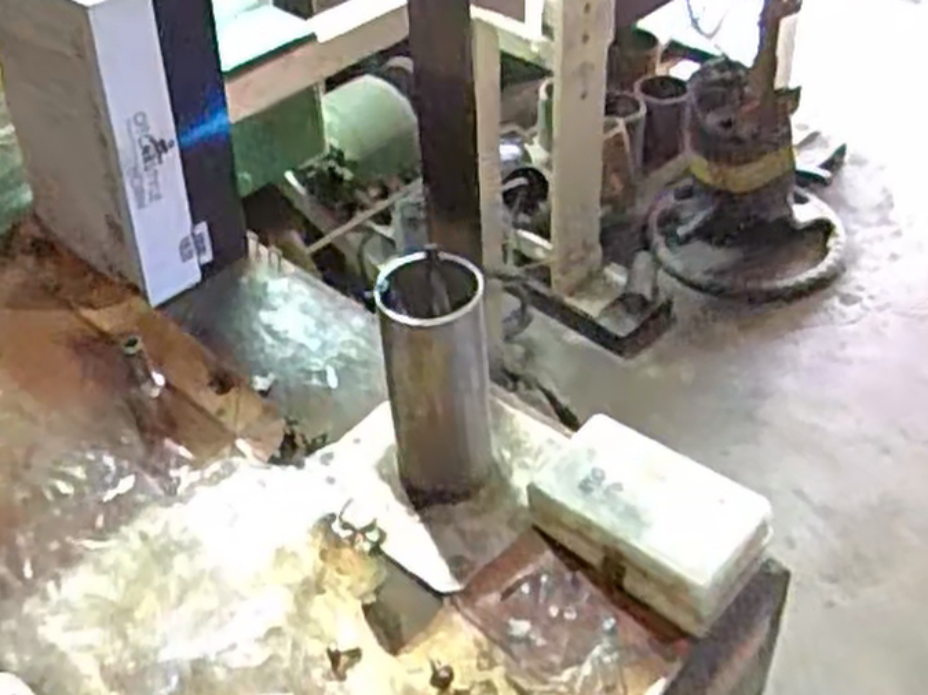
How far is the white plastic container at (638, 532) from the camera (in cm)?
51.3
